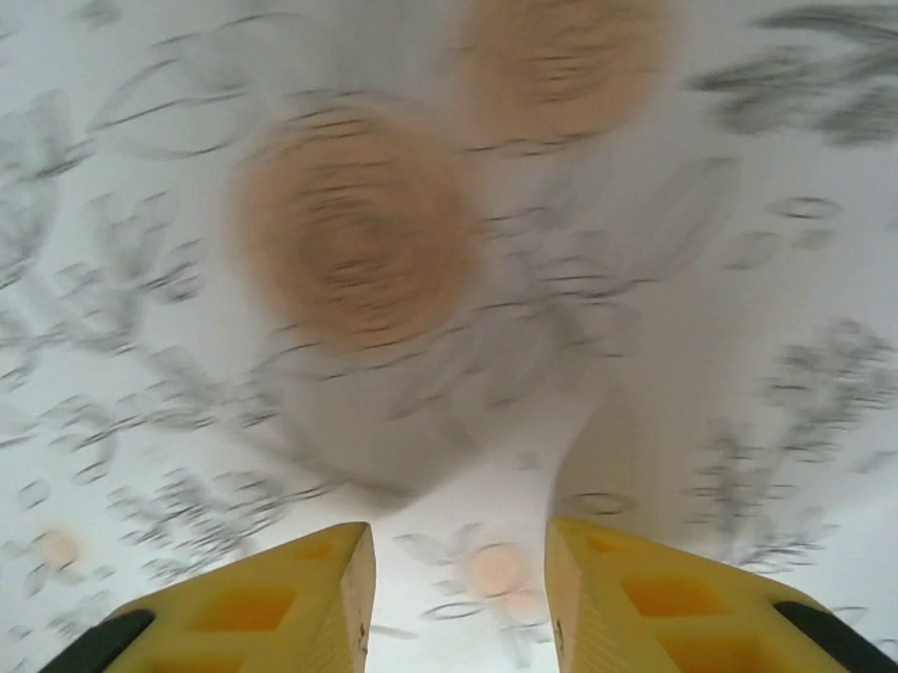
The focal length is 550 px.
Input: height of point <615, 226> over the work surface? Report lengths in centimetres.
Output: Measured up from the work surface, point <615, 226> is at 0.0 cm.
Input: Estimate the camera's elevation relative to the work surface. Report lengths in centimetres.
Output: The camera is 8.5 cm above the work surface.
